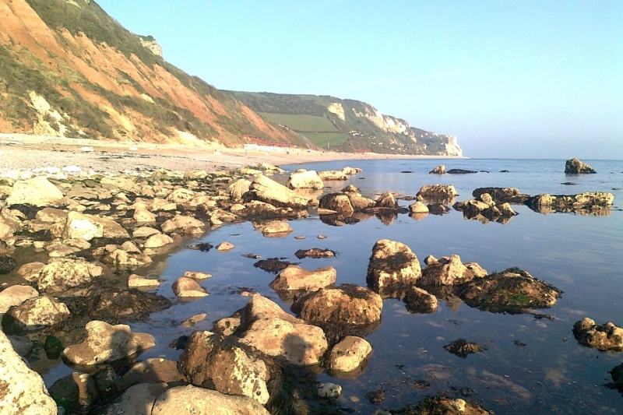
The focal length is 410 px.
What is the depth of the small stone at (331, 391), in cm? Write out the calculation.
Opposite edges: (317, 389), (342, 391)
Actual size ≈ 34.0 cm
Size in the image = √((342 − 317)² + (391 − 389)²) = 25 px
Depth = focal length × actual size / size in the image = 410 × 34.0 / 25 = 557.6 cm
